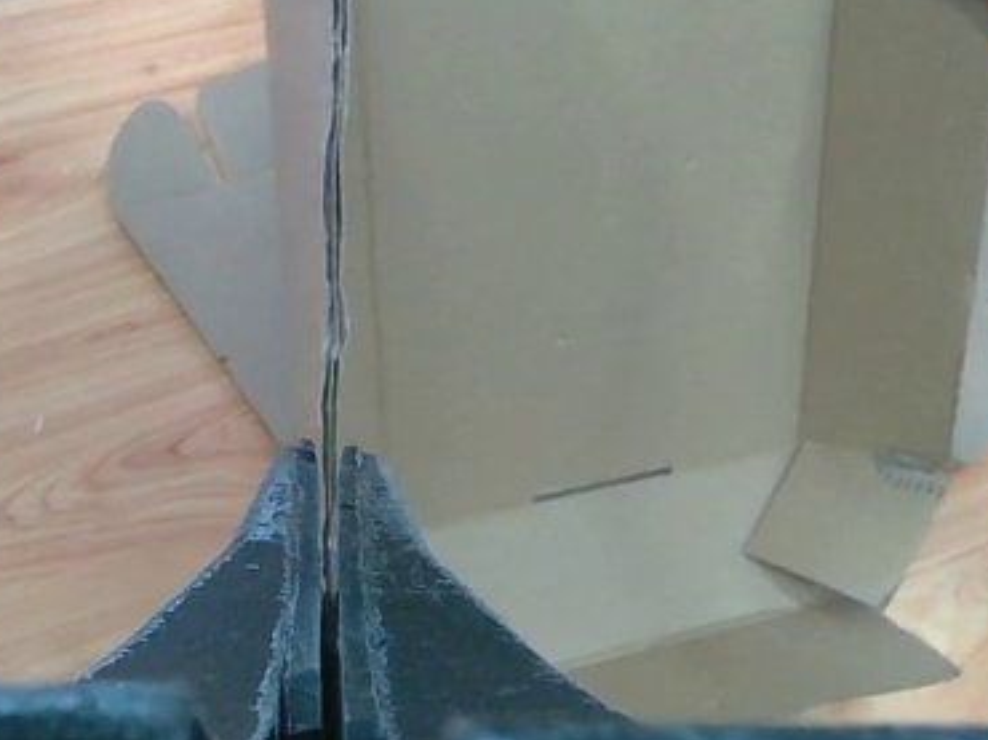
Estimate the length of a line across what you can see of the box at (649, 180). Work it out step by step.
Physical size ≈ 38.2 cm
Edges: (130, 124), (980, 217)
Size in pixels = √((980 − 130)² + (217 − 124)²) = 855 px
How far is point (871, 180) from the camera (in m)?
0.41
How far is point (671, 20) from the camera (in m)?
0.38
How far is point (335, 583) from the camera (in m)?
0.10
